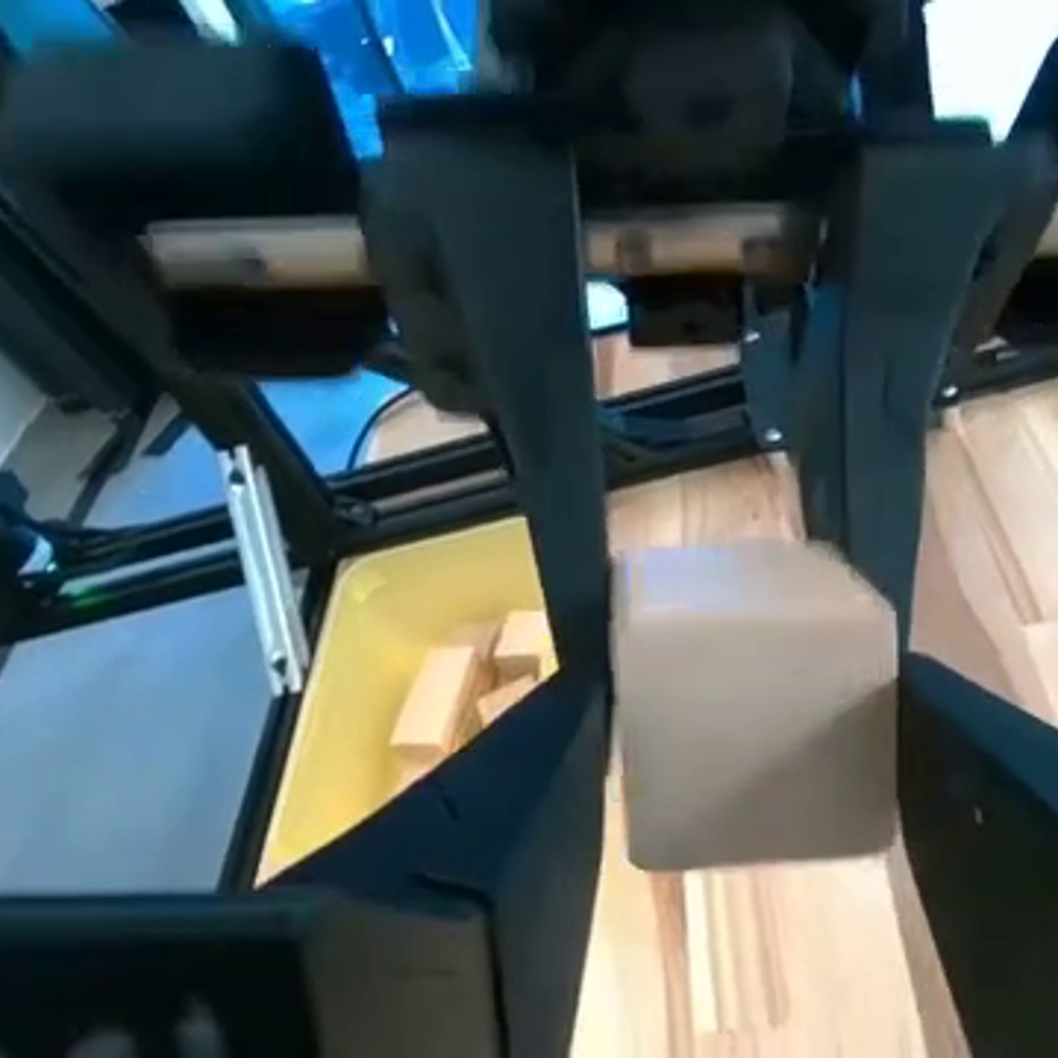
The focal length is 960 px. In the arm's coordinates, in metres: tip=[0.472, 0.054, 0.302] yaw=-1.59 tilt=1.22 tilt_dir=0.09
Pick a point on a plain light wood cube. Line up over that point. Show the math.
Plain light wood cube: pixel (750, 621)
Spot straight below the gripper: (753, 693)
Error right in the picture ~ 0.003 m
Error up in the picture ~ -0.004 m
Picture right, in the arm's axes = (cos(yaw), sin(yaw)) = (cos(-1.59), sin(-1.59)) = (-0.019, -1.000)
Picture up, in the arm's axes = (-sin(yaw), cos(yaw)) = (1.000, -0.019)
Move = error right * picture right + error up * picture up = 0.003 * (-0.019, -1.000) + (-0.004) * (1.000, -0.019) = (-0.004, -0.003) m
Target = tip + move = (0.472, 0.054) + (-0.004, -0.003) = (0.468, 0.051) m
Distance to move = sqrt((-0.004)**2 + (-0.003)**2) = 0.005 m
Lined up before moving (within 0.02 m)? 0.005 < 0.02, so yes
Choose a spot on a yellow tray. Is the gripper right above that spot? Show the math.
Yellow tray: pixel (430, 586)
Spot straight below the gripper: (753, 693)
Error right in the picture ~ -0.219 m
Error up in the picture ~ 0.311 m
Picture right, in the arm's axes = (cos(yaw), sin(yaw)) = (cos(-1.59), sin(-1.59)) = (-0.019, -1.000)
Picture up, in the arm's axes = (-sin(yaw), cos(yaw)) = (1.000, -0.019)
Move = error right * picture right + error up * picture up = -0.219 * (-0.019, -1.000) + 0.311 * (1.000, -0.019) = (0.315, 0.213) m
Target = tip + move = (0.472, 0.054) + (0.315, 0.213) = (0.787, 0.267) m
Distance to move = sqrt(0.315**2 + 0.213**2) = 0.380 m
Lined up (within 0.02 m)? 0.380 >= 0.02, so no
